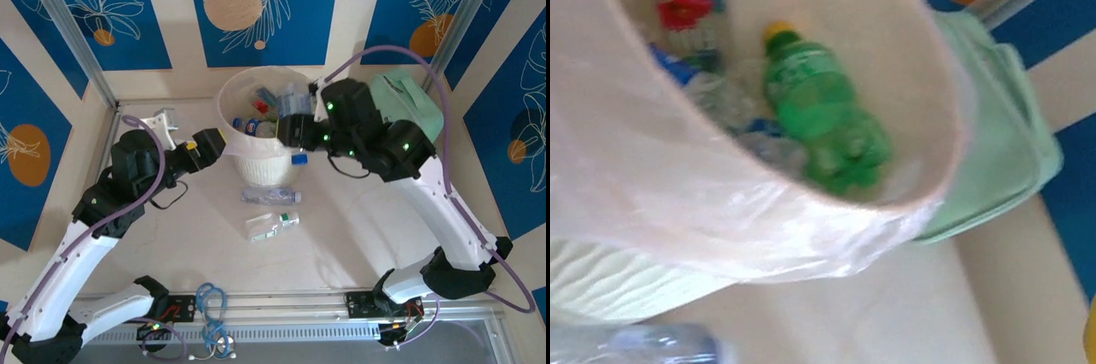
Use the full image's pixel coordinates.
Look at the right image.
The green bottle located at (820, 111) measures two inches across.
